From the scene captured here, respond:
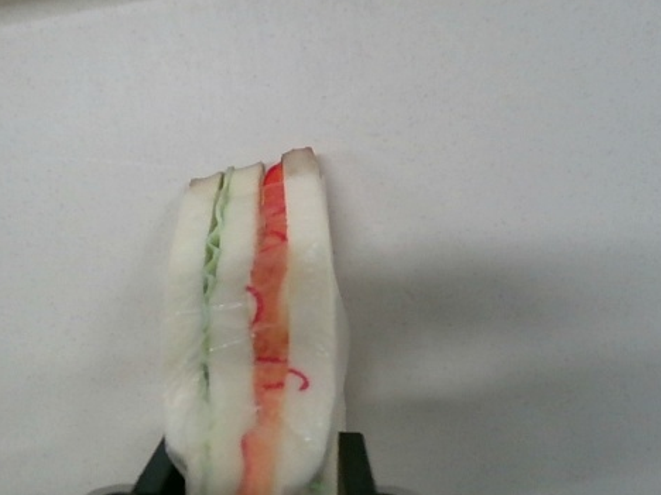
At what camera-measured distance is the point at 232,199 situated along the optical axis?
0.528 ft

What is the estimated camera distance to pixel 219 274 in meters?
0.144

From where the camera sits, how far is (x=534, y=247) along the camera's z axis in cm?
20.7

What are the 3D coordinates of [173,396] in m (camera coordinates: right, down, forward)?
(-0.039, 0.037, 0.132)

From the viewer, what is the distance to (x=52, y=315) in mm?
198

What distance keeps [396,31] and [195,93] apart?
0.073m

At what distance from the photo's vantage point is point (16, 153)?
0.630 feet

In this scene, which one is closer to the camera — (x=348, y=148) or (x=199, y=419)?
(x=199, y=419)

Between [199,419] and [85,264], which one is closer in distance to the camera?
[199,419]

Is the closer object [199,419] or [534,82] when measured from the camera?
[199,419]

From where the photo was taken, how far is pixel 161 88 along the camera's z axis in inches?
7.62

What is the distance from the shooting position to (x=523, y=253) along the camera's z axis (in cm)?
20.7

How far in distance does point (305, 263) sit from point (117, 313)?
9.4 centimetres

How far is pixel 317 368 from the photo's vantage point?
0.132m

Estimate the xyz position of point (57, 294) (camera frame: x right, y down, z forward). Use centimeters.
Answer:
(-10.1, 1.7, 19.7)

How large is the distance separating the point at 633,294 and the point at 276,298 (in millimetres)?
147

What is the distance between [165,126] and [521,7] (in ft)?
0.431
